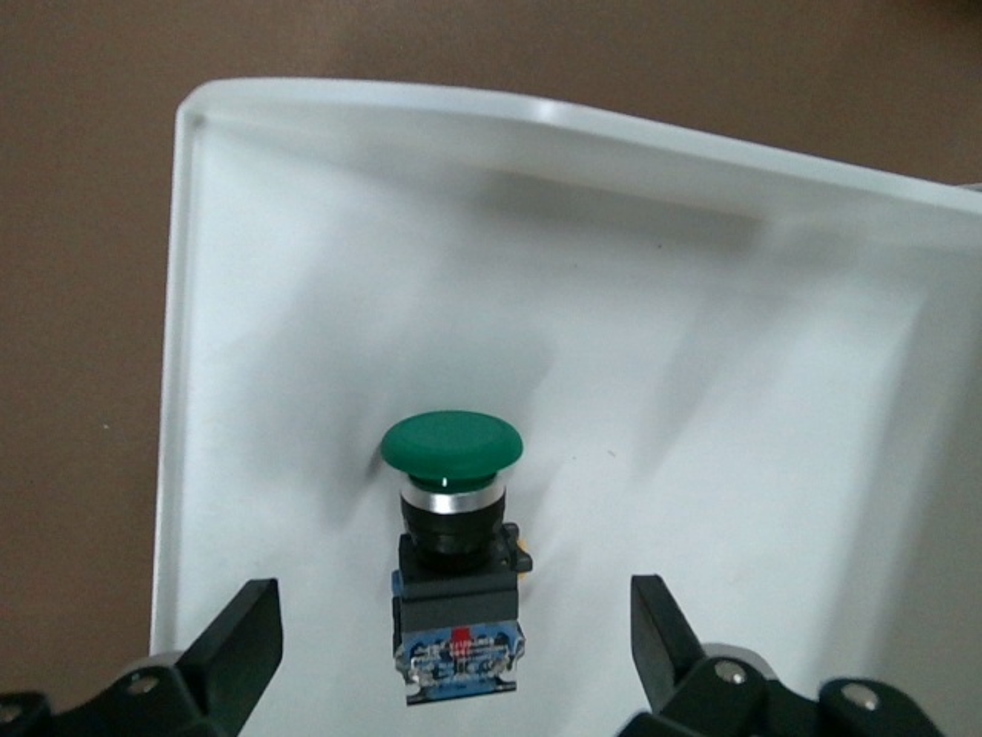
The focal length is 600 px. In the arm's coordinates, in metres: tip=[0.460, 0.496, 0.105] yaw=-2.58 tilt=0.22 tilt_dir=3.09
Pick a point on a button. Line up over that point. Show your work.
Button: pixel (451, 553)
Spot straight below the gripper: (455, 587)
Gap right in the picture ~ -0.001 m
Gap up in the picture ~ 0.010 m
Picture right, in the arm's axes = (cos(yaw), sin(yaw)) = (cos(-2.58), sin(-2.58)) = (-0.846, -0.533)
Picture up, in the arm's axes = (-sin(yaw), cos(yaw)) = (0.533, -0.846)
Move = gap right * picture right + gap up * picture up = -0.001 * (-0.846, -0.533) + 0.010 * (0.533, -0.846) = (0.006, -0.008) m
Target = tip + move = (0.460, 0.496) + (0.006, -0.008) = (0.466, 0.488) m
Distance to move = sqrt(0.006**2 + (-0.008)**2) = 0.010 m
Lined up already (within 0.02 m)? 0.010 < 0.02, so yes
